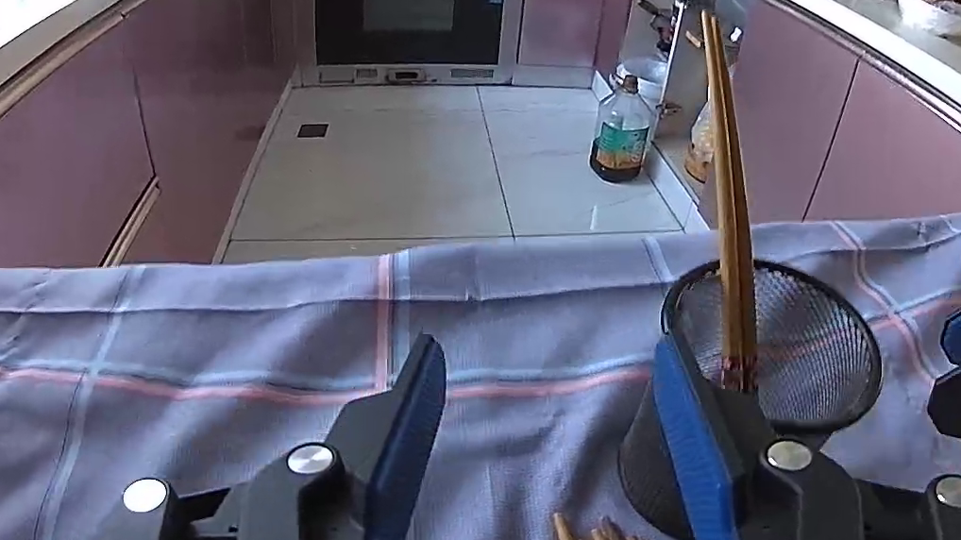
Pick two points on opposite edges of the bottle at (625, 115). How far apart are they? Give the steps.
True size ≈ 35.5 cm
Endpoints: (612, 182), (634, 76)
Apparent size = sqrt((634 - 612)^2 + (182 - 76)^2) = 108 px
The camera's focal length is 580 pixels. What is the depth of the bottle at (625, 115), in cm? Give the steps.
Distance from the camera = focal length * true size / apparent size = 580 * 35.5 / 108 = 190.6 cm
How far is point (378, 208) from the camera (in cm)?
163.1
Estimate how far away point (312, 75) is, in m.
2.221
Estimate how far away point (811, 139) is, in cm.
109.2
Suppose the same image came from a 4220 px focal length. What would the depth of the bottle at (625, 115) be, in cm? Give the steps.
Distance from the camera = focal length * true size / apparent size = 4220 * 35.5 / 108 = 1387.1 cm
